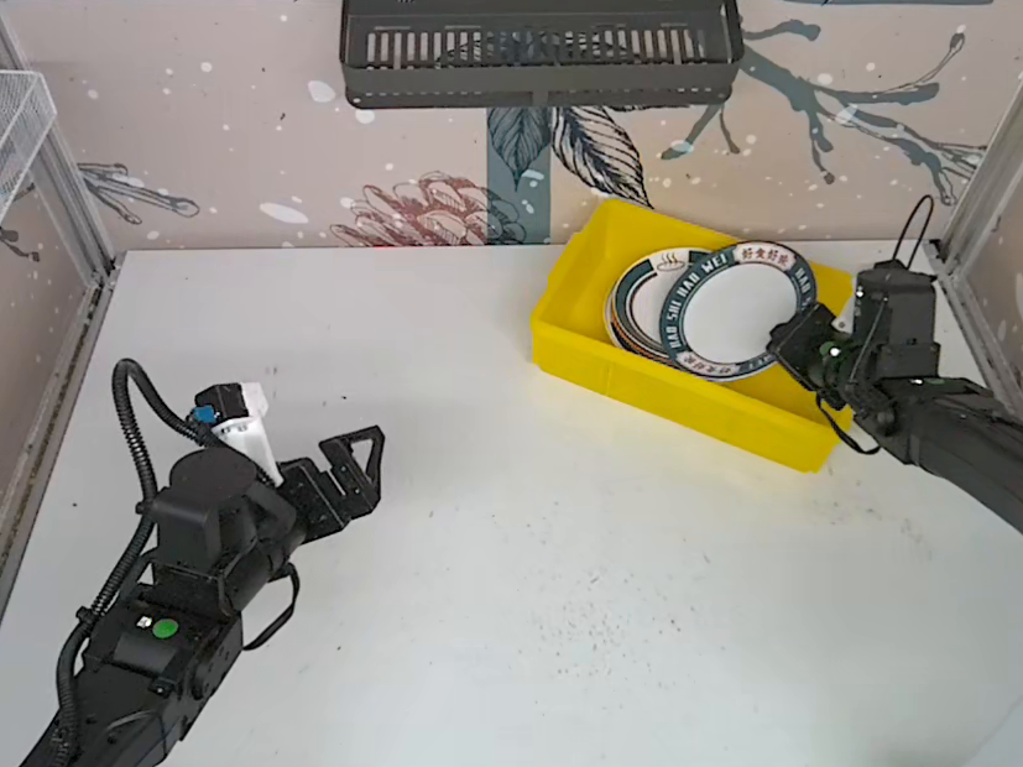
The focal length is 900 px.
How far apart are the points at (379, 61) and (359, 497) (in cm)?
48.9
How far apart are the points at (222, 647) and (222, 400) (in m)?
0.194
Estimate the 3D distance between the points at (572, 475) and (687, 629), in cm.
20.5
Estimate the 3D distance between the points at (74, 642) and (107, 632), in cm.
2.5
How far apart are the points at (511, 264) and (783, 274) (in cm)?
40.4
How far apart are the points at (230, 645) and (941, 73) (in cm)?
102.0
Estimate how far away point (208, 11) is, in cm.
104.5
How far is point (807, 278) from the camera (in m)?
0.980
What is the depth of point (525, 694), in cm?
86.7
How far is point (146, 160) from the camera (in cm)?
117.5
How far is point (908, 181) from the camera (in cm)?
121.9
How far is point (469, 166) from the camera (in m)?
1.203
